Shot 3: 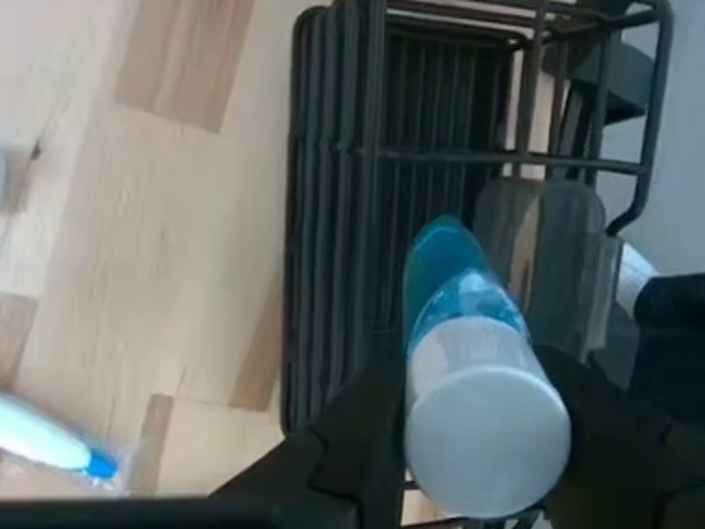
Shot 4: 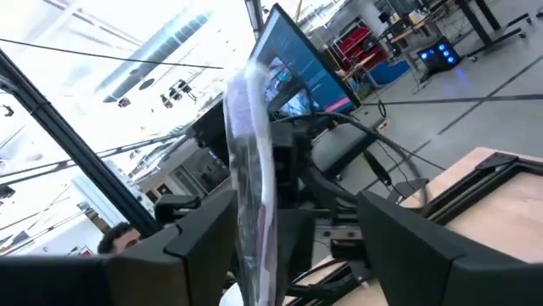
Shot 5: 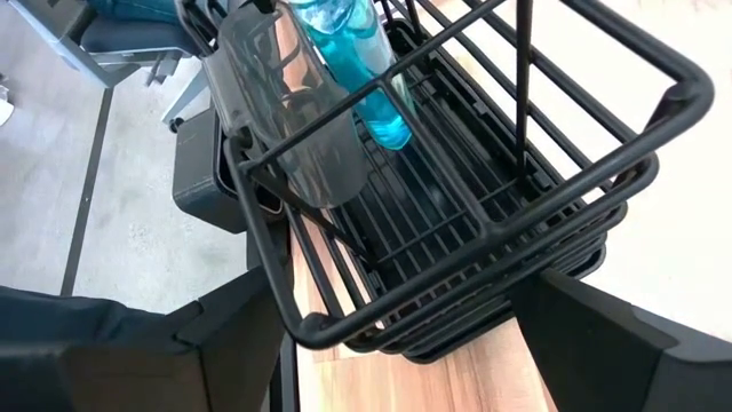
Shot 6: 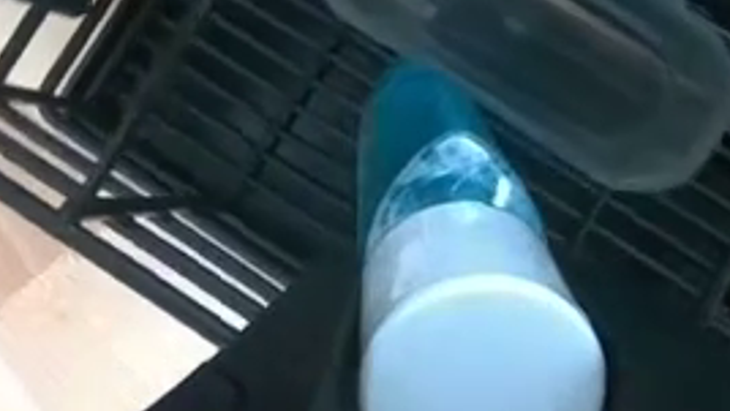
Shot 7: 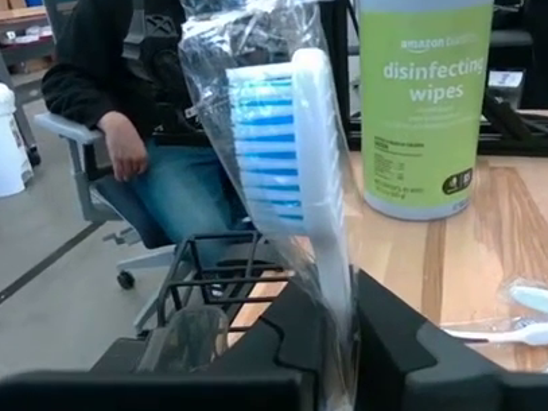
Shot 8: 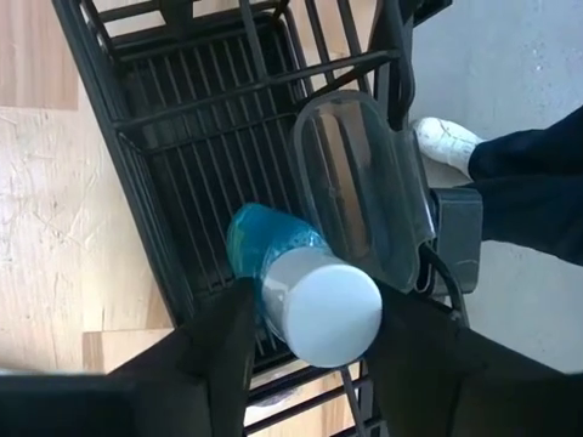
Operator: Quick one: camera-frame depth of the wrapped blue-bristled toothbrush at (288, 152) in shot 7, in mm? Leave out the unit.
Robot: 75
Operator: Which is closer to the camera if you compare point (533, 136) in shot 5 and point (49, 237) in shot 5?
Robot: point (533, 136) in shot 5
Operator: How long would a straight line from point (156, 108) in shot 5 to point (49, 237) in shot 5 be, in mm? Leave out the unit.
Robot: 733
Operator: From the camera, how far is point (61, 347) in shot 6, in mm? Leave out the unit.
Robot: 218
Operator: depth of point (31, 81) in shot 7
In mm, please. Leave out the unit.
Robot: 3455
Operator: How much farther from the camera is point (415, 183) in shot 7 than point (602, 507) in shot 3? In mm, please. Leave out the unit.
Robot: 318
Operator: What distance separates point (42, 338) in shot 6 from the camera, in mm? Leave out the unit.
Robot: 218
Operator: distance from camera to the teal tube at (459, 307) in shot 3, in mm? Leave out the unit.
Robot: 99
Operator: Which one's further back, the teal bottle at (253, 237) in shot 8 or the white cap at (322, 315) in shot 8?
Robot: teal bottle
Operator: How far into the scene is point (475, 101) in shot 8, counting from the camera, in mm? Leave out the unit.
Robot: 1127
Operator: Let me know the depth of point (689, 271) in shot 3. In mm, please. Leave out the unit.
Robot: 1248
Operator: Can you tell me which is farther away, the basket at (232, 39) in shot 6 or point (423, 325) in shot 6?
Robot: basket at (232, 39) in shot 6
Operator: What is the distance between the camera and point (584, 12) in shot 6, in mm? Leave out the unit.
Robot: 117
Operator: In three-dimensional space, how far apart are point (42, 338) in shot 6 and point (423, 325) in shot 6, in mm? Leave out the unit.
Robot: 162
